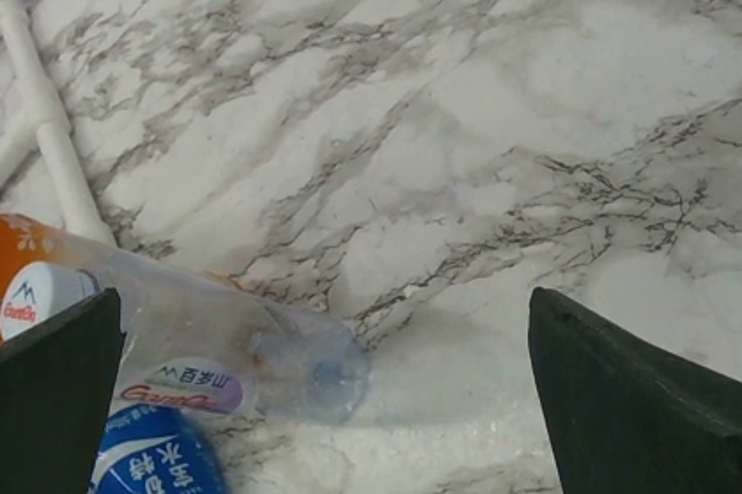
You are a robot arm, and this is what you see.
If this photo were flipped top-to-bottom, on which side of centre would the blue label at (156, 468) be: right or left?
Left
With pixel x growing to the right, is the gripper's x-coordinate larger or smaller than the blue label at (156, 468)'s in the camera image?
Larger
